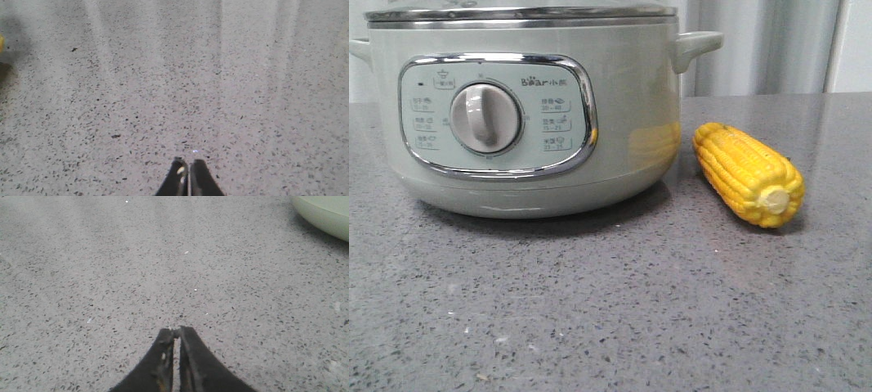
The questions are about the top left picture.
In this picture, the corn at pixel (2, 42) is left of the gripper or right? Left.
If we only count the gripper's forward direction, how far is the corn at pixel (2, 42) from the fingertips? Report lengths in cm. Around 19.4 cm.
